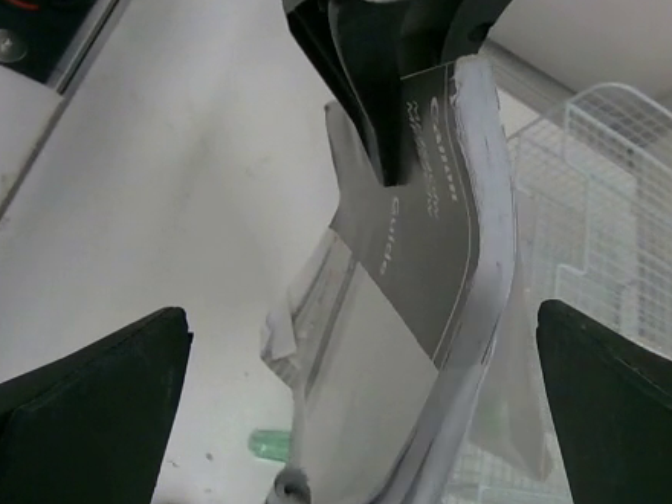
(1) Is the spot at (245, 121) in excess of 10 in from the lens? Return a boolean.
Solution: True
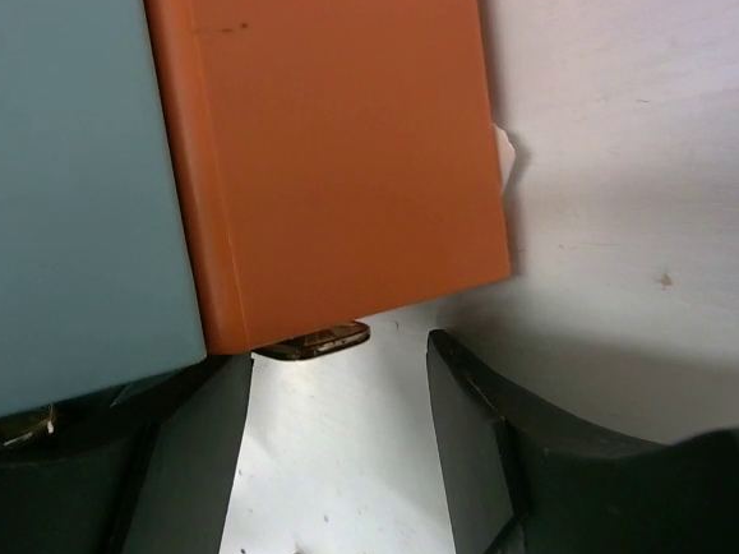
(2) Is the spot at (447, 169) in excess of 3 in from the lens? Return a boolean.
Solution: True
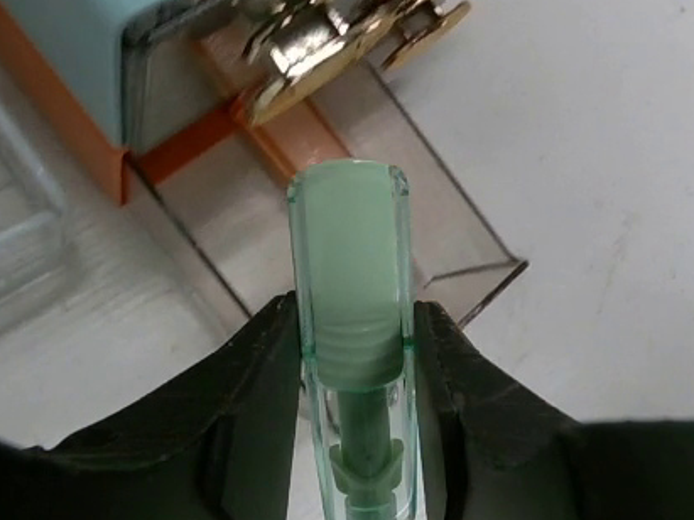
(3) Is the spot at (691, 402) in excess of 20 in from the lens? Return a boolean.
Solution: False
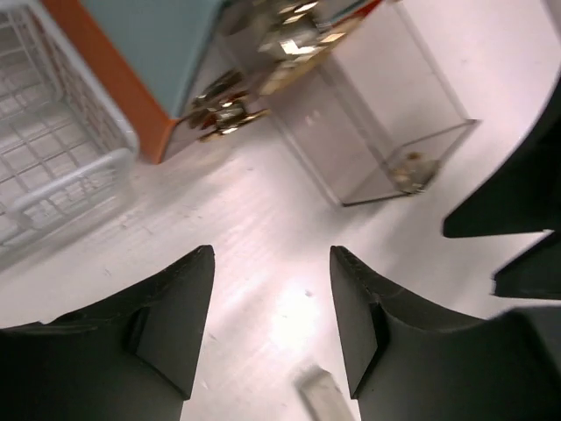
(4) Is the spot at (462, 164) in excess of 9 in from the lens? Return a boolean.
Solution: True
